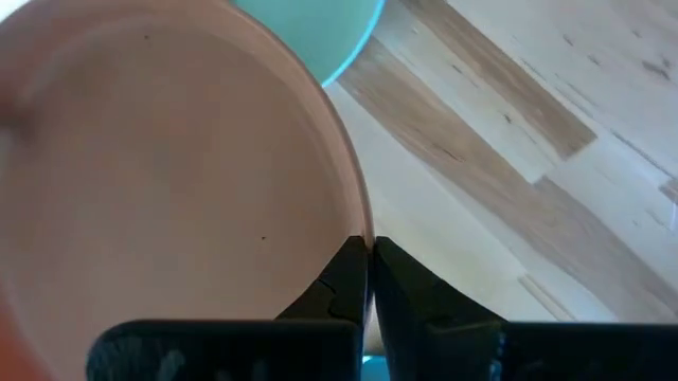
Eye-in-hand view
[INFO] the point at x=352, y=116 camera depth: 270 millimetres
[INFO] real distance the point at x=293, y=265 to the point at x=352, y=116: 170 millimetres
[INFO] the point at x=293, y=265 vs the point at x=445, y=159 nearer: the point at x=293, y=265
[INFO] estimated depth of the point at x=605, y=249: 210 millimetres
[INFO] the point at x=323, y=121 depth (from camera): 115 millimetres
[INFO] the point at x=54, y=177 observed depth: 146 millimetres
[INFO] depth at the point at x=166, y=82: 132 millimetres
